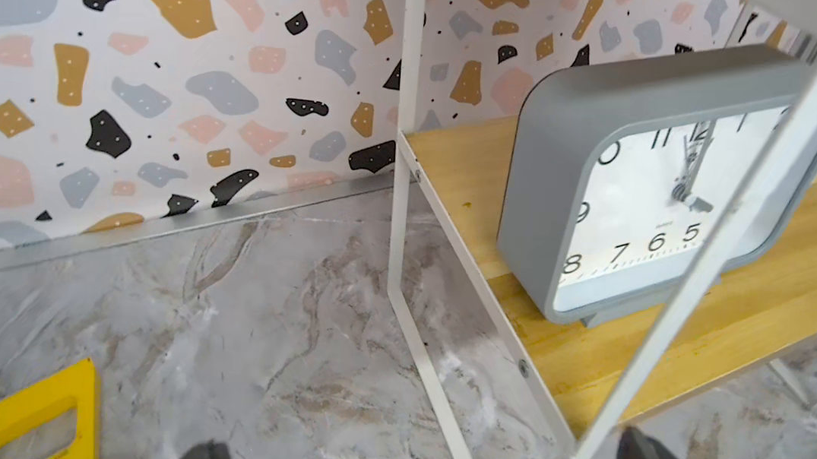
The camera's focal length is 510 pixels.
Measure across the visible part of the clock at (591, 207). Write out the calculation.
Actual span ~ 11.6 cm
Edge pixels: (533, 299), (691, 51)
Span in the image = sqrt((691 - 533)**2 + (299 - 51)**2) = 294 px
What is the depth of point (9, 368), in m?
0.357
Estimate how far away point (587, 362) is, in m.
0.221
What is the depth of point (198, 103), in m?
0.445
